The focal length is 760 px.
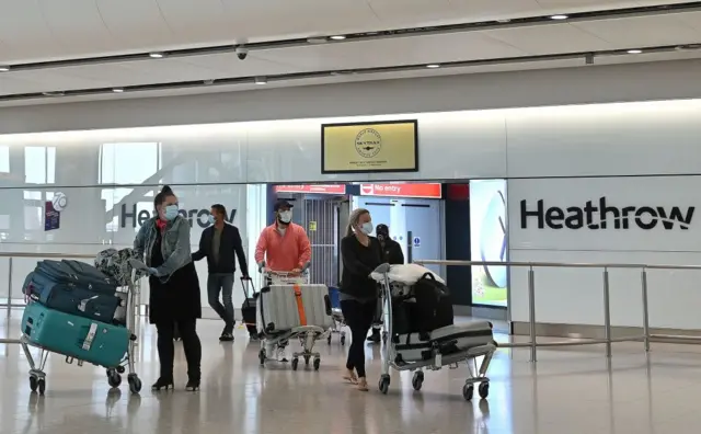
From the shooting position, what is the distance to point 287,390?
20.2 ft

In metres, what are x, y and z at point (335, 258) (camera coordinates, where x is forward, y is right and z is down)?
(13.33, -0.26, 0.72)

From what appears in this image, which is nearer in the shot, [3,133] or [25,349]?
[25,349]

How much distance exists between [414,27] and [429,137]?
11.0ft

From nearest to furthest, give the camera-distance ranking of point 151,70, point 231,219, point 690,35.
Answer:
point 690,35 → point 151,70 → point 231,219

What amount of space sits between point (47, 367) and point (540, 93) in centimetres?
733

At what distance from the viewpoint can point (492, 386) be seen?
257 inches

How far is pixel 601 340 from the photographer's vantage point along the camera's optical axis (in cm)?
844

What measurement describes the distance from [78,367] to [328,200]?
6.47 metres

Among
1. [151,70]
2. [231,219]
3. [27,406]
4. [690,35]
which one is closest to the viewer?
[27,406]

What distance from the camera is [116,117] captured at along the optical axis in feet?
43.3

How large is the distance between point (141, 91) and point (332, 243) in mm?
4103

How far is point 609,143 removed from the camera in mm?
10641

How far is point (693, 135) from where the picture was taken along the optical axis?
10219mm

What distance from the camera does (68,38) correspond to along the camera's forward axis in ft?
28.6

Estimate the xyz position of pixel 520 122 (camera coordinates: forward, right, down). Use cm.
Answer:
(1109, 250, -139)

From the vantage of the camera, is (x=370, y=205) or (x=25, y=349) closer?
(x=25, y=349)

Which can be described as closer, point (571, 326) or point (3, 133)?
point (571, 326)

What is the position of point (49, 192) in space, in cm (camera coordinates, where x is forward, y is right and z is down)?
(1380, -550, -45)

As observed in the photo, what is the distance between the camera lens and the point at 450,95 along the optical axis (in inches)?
443

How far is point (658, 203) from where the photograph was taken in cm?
1038

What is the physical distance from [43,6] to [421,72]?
16.9ft

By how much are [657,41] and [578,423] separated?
18.2 ft
